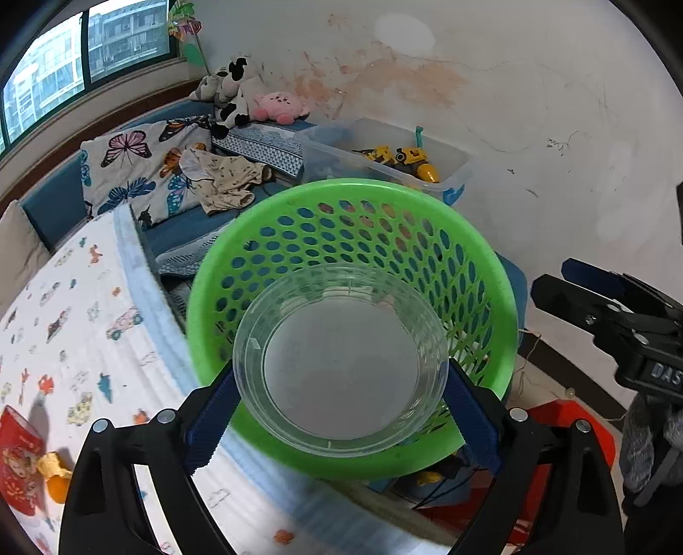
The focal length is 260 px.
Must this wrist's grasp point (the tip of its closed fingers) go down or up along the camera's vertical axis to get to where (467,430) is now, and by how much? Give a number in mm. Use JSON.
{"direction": "down", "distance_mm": 17}

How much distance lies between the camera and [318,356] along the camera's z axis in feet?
0.371

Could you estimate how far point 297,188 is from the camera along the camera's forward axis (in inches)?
10.25

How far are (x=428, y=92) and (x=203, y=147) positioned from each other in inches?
34.87

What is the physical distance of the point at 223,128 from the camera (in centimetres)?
88.7

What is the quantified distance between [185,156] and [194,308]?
928 millimetres

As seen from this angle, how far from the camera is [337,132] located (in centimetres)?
75.6

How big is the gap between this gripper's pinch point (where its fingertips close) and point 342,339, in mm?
19

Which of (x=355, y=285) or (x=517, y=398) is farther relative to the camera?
(x=517, y=398)

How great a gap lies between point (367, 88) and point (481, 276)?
80.5 cm

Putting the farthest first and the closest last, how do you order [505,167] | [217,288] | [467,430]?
[505,167] → [217,288] → [467,430]

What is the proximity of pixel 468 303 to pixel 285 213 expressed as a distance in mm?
209

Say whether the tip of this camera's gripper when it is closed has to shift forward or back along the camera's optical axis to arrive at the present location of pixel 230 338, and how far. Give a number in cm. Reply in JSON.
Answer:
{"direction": "forward", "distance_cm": 8.7}

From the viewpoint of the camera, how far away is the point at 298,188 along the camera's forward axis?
261mm

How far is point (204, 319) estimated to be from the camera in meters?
0.181

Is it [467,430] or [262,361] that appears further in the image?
[262,361]

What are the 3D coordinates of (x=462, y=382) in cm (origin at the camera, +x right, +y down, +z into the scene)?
(4.8, 3.6, 9.1)

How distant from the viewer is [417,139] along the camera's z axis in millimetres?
655

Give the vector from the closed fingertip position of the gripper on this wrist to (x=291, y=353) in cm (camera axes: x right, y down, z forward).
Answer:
(-2.1, -0.7, -1.7)

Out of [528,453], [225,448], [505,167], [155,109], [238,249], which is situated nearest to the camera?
[528,453]

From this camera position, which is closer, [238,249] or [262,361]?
[262,361]

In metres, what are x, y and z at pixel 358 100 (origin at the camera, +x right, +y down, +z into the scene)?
(0.063, -0.656, 0.731)

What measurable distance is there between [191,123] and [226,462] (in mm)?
1188

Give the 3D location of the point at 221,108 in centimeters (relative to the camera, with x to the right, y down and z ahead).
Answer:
(-54.6, -84.0, 90.3)

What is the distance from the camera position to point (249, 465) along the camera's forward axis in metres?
0.140

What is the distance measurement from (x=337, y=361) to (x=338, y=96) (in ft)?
3.214

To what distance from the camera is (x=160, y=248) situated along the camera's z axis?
0.696 meters
